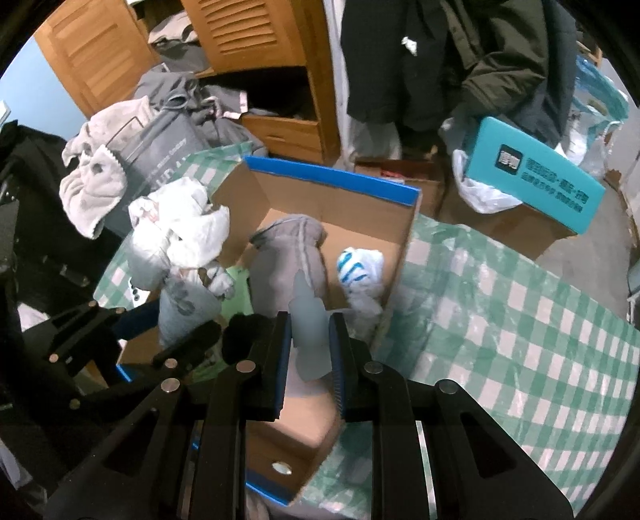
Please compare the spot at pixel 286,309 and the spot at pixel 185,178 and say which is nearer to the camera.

The spot at pixel 185,178.

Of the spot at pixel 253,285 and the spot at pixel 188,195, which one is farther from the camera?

The spot at pixel 253,285.

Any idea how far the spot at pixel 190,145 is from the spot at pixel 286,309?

0.502 m.

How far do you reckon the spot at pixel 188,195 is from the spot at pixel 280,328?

0.108 m.

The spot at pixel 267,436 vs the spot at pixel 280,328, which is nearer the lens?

The spot at pixel 280,328.

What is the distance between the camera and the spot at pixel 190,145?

0.516 m.

